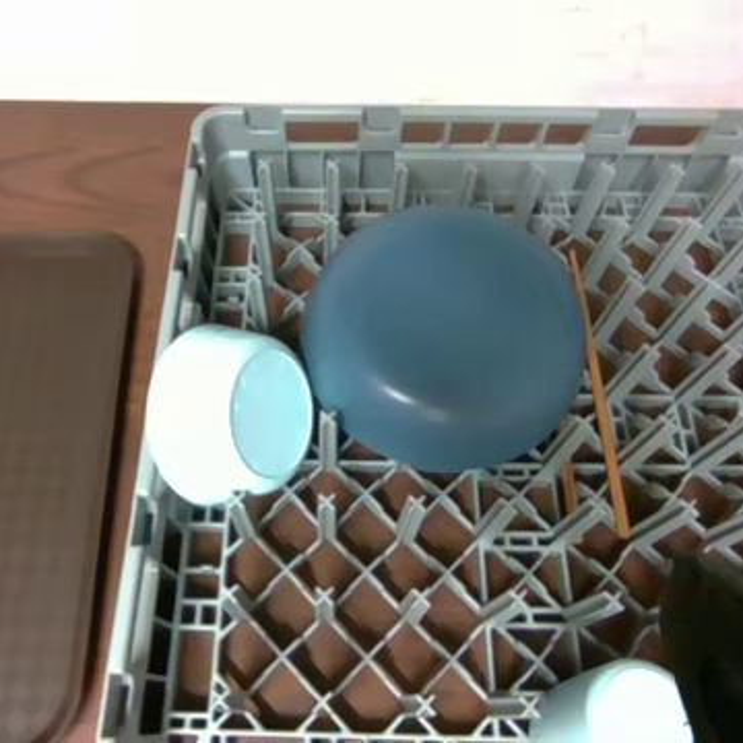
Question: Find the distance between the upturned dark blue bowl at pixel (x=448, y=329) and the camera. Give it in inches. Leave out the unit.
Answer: 16.9

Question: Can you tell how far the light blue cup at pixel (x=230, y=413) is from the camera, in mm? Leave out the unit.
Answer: 393

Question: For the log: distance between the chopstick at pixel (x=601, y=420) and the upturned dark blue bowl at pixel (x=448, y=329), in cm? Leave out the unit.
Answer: 14.8

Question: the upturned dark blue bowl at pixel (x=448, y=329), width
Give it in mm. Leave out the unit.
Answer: 186

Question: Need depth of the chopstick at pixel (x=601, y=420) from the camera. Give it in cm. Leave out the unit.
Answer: 48.6

